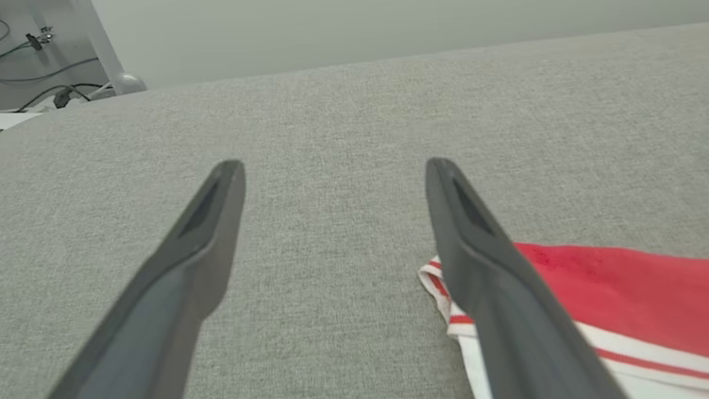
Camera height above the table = 8.1 inches
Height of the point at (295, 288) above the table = 0.0 inches
